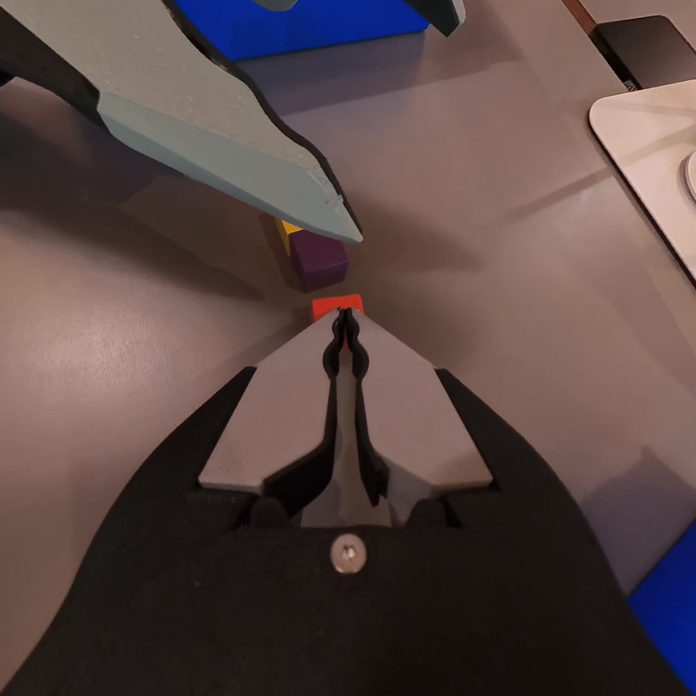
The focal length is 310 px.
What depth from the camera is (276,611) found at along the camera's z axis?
4.4 cm

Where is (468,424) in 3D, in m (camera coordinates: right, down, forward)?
(0.030, 0.019, 0.078)

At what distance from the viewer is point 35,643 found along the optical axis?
128mm

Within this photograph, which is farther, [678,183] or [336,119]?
[678,183]

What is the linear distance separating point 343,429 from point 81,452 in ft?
0.41

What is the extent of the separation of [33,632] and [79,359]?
0.11 meters

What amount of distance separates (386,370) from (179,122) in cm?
7.8

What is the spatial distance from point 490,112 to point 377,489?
0.965 feet

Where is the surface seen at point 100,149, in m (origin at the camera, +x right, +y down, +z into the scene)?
(-0.150, -0.121, 0.186)

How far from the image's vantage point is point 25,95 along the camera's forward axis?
18.7cm

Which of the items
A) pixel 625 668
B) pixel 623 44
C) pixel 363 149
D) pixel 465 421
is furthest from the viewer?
pixel 623 44

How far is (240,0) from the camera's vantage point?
0.594 feet

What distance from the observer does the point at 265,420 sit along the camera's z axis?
78mm

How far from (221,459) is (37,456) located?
139mm

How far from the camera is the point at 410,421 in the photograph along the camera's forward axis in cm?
7.9

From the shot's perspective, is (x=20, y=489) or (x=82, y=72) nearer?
(x=82, y=72)

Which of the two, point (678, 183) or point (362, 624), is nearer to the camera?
point (362, 624)

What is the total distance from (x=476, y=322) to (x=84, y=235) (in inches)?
9.20

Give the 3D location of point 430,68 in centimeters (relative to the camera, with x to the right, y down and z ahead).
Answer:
(6.7, -22.4, 24.4)

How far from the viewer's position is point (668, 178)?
0.805 ft

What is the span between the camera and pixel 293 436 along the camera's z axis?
2.92 inches

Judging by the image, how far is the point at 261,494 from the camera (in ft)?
0.21

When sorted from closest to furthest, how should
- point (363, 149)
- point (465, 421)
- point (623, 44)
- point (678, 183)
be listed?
point (465, 421)
point (363, 149)
point (678, 183)
point (623, 44)
